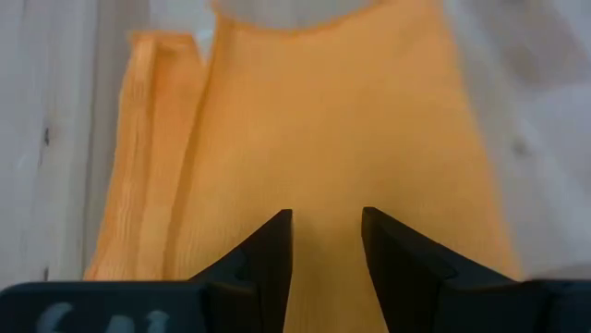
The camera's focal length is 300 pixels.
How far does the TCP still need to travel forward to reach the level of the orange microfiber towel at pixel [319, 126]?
About 0.041 m along the axis.
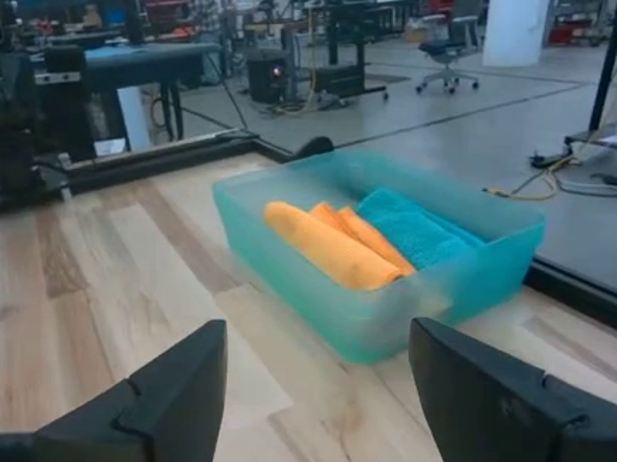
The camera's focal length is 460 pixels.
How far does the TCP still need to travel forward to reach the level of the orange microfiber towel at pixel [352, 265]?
About 0.225 m along the axis.
